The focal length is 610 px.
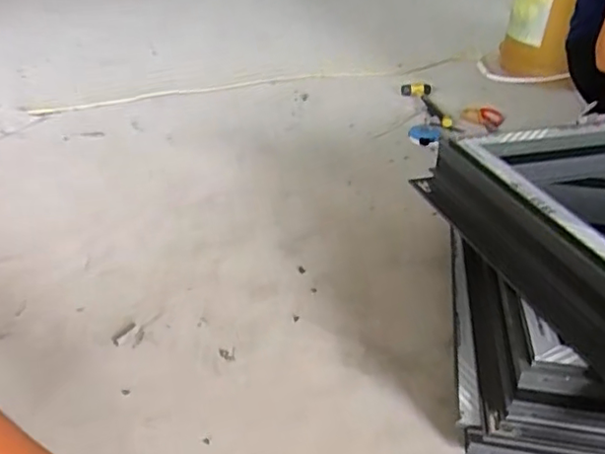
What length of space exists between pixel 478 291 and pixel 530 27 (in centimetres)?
115.8

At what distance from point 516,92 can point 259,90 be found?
2.279ft

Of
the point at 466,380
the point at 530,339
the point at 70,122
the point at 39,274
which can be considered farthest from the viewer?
the point at 70,122

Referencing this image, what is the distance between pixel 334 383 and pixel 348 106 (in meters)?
0.903

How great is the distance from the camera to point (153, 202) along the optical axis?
109.9 centimetres

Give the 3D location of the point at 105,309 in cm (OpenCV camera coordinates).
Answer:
(-27.6, 11.6, 85.2)

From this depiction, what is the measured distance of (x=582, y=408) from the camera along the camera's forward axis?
579 mm

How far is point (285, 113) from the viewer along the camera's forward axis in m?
1.462

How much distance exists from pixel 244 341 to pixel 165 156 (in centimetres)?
59.1

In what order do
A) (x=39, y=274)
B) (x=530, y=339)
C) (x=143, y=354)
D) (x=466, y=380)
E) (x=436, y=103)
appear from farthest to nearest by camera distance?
1. (x=436, y=103)
2. (x=39, y=274)
3. (x=143, y=354)
4. (x=466, y=380)
5. (x=530, y=339)

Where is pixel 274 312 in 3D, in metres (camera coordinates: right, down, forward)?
(-0.040, 0.122, 0.865)

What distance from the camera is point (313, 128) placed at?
1428 mm

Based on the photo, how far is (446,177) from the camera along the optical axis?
2.630 ft

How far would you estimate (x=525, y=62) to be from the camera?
1.686 m

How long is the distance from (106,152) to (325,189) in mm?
482

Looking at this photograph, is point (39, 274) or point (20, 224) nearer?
point (39, 274)

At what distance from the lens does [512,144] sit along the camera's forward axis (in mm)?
793

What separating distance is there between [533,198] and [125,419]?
516 millimetres

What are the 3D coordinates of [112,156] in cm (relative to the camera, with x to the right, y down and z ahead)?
(-40.2, -14.9, 128.6)

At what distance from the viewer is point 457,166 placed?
0.776 metres

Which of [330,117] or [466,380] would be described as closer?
[466,380]

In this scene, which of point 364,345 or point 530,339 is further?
point 364,345

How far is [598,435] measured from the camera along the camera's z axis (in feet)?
1.896
